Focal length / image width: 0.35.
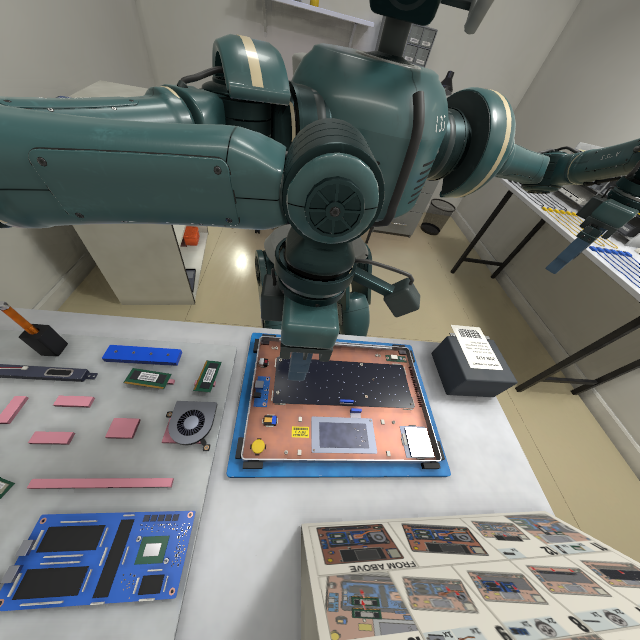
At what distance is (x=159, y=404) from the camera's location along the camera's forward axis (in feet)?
1.43

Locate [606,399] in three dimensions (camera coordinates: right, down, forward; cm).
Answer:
(173.4, 48.1, 152.7)

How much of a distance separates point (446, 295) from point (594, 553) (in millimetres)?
1965

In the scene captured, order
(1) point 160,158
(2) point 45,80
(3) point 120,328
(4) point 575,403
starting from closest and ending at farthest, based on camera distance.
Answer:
1. (1) point 160,158
2. (3) point 120,328
3. (2) point 45,80
4. (4) point 575,403

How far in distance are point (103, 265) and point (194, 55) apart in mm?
2010

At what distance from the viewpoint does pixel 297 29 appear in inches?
76.70

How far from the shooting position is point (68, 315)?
52.1cm

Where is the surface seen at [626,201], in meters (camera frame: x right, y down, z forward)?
(0.513, -0.198, 0.422)

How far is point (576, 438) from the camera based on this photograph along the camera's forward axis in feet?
4.76

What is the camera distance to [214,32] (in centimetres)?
194.8

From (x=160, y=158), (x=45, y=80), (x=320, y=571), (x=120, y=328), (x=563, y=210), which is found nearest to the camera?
(x=160, y=158)

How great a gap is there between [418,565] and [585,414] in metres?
2.01

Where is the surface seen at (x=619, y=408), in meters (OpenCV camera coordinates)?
(1.740, 0.514, 1.466)

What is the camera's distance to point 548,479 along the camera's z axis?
4.178 feet

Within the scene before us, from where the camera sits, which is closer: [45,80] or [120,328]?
[120,328]

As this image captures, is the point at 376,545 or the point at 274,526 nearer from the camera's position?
the point at 376,545

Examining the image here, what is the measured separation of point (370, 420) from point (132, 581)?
0.38 metres

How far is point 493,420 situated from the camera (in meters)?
0.53

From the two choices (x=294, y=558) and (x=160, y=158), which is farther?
(x=294, y=558)

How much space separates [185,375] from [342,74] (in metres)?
0.54

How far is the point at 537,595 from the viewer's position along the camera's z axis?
0.873ft

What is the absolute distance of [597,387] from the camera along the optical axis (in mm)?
1575

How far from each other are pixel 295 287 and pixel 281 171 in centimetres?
8.0
